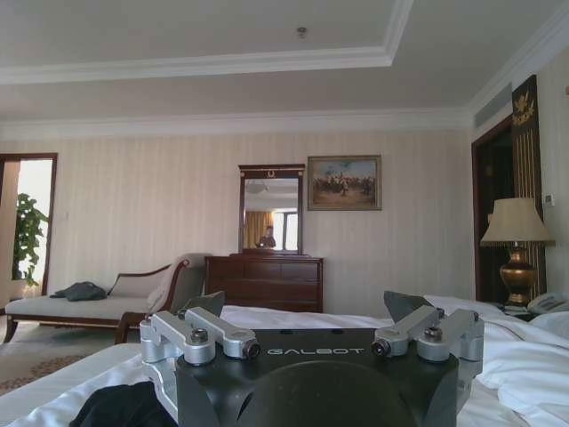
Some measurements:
Q1. Depth of point column 64, row 198 from the viewer in meters?
A1. 4.12 meters

Q2. Is point column 368, row 189 more than 7.9 meters from where the picture was taken? True or false?
A2. False

Q3. Could you tell me how far apart point column 186, row 199 and point column 104, row 195 really are in meters?
A3. 1.00 meters

